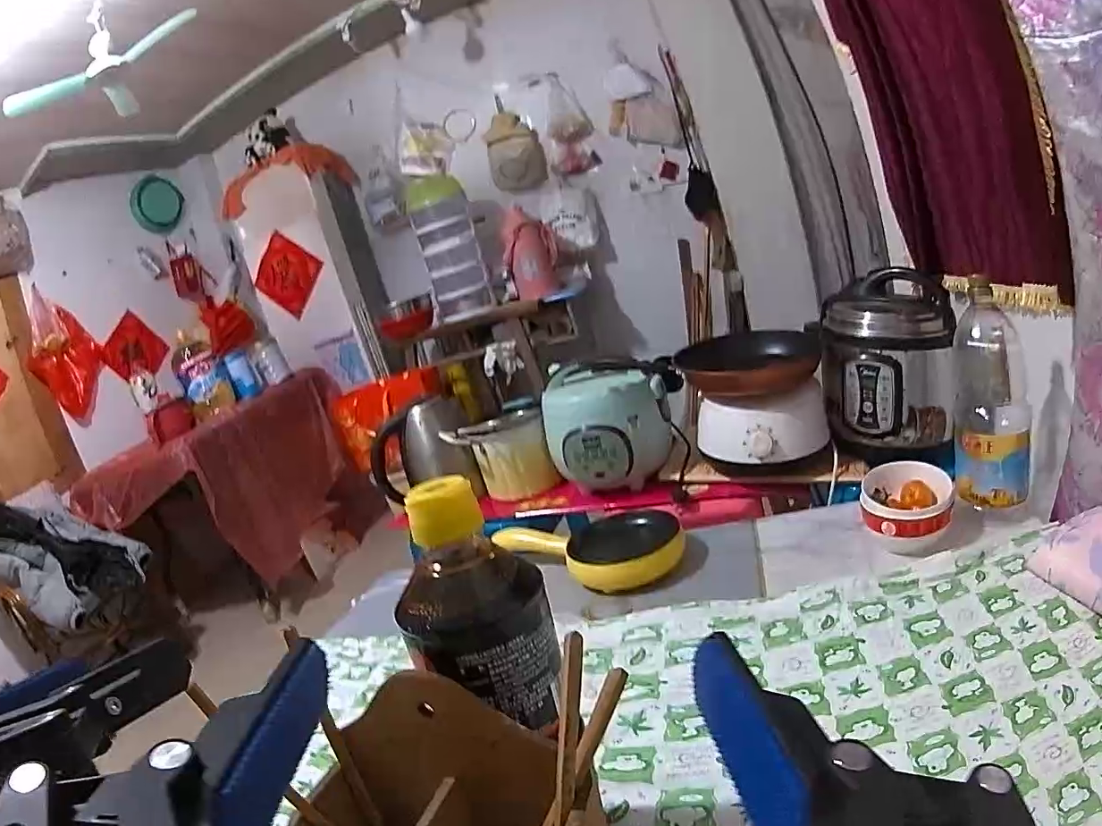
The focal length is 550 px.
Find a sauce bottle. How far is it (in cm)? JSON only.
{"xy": [473, 609], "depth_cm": 24.0}
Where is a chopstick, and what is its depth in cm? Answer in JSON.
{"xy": [617, 677], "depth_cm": 20.1}
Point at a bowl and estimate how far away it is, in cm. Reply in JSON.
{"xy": [910, 532], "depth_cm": 47.8}
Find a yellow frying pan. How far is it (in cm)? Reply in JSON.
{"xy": [622, 552], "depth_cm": 64.7}
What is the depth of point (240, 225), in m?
2.21
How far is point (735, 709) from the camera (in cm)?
9.9
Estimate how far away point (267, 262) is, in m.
2.26
